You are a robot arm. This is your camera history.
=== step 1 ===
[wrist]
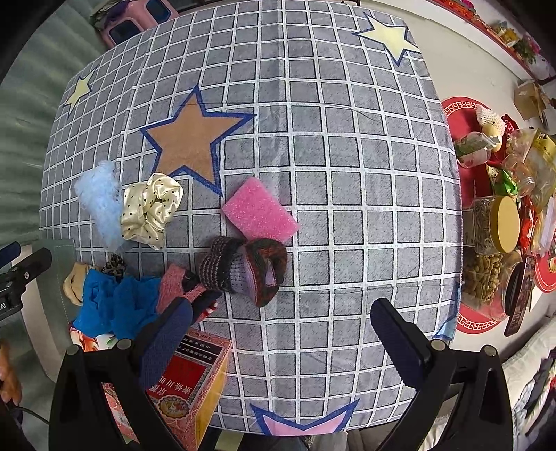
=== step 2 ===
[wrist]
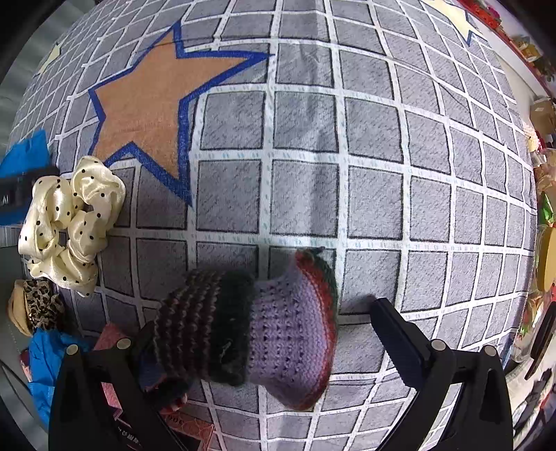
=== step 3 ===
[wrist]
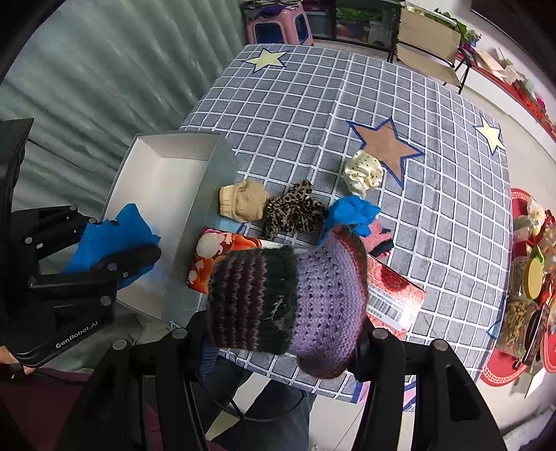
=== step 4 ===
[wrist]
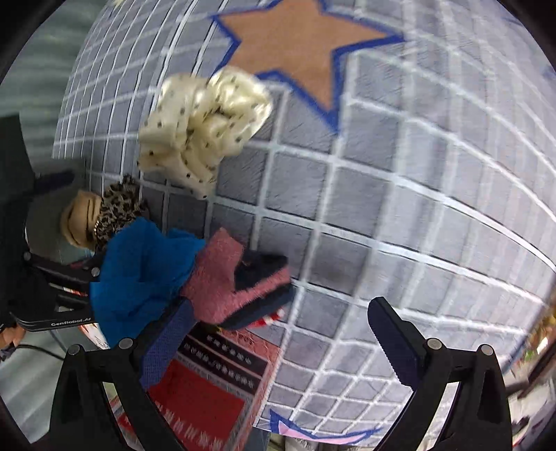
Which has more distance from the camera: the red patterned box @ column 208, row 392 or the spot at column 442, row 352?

red patterned box @ column 208, row 392

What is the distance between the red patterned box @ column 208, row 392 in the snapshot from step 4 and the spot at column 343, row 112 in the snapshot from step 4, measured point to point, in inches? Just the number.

7.8

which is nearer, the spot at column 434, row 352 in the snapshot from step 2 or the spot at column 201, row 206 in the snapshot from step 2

spot at column 434, row 352 in the snapshot from step 2

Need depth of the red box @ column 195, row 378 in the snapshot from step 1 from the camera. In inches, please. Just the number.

5.9

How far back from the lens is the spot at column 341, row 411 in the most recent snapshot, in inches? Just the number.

7.1

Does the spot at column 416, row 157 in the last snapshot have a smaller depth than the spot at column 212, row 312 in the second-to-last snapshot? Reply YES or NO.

NO.

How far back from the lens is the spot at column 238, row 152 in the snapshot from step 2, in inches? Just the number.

4.0

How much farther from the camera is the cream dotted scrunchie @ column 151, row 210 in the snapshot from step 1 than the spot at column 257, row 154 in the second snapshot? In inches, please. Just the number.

3.7

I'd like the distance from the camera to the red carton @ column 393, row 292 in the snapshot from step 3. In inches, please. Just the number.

6.2

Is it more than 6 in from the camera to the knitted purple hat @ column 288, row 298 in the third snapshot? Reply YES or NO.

NO.

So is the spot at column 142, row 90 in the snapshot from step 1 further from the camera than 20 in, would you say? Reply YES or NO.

NO.

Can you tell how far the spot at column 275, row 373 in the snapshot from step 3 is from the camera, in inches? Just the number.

11.3

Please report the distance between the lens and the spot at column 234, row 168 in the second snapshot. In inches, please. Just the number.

4.0

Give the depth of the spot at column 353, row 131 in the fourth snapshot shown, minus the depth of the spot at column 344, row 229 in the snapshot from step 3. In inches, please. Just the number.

1.0

